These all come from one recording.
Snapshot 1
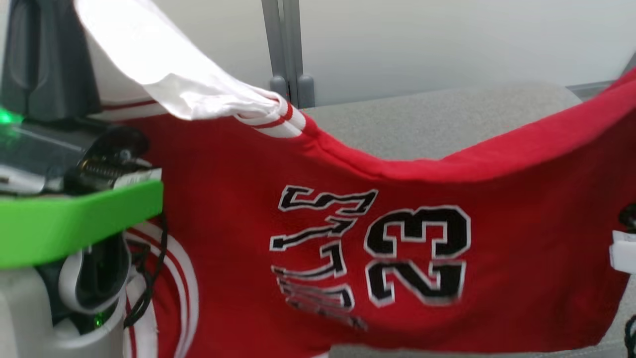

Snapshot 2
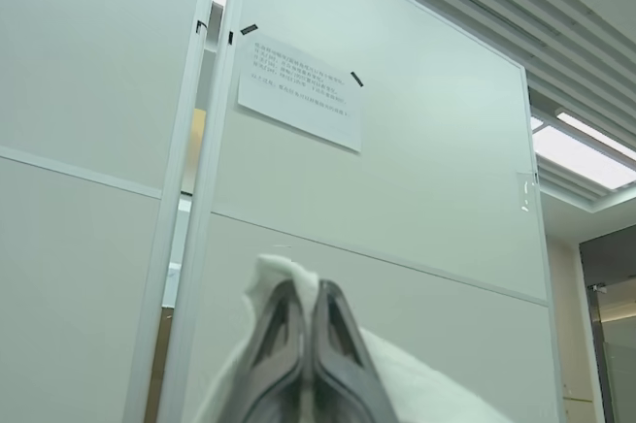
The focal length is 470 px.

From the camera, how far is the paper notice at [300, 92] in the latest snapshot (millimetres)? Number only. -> 1031
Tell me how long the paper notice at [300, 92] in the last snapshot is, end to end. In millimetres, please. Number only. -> 311
